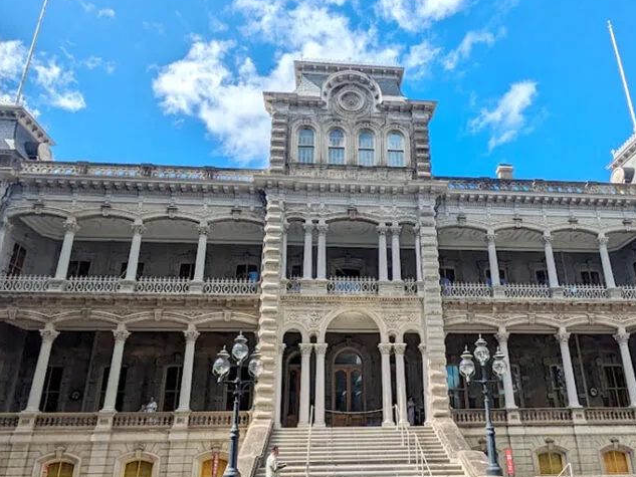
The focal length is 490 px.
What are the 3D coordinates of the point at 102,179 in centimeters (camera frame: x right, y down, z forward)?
(-928, -256, 2087)

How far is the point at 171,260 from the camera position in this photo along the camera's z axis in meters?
23.0

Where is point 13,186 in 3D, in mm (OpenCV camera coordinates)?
(-13085, -2249, 20685)

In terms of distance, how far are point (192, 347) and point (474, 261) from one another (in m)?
14.0

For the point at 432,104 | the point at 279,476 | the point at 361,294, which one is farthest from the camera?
the point at 432,104

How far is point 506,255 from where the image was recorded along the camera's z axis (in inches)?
969

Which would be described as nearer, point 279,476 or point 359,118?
point 279,476

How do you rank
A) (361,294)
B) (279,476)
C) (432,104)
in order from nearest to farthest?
(279,476) < (361,294) < (432,104)

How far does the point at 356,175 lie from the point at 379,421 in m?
10.4

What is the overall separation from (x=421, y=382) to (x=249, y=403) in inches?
290

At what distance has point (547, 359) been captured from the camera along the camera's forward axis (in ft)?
73.9

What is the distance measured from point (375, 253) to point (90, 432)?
14004mm

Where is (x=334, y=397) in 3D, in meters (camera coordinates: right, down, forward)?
(0.66, 6.74, 20.83)

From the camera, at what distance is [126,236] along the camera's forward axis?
74.2ft

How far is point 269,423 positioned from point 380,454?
12.7ft

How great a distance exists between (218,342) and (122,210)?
7112mm

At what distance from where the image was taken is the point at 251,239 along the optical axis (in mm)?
22852

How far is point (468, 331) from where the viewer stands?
20882 mm

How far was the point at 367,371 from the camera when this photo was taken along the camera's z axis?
21.3m

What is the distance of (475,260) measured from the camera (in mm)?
24273

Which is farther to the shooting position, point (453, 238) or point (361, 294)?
point (453, 238)

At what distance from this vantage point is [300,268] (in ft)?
74.5
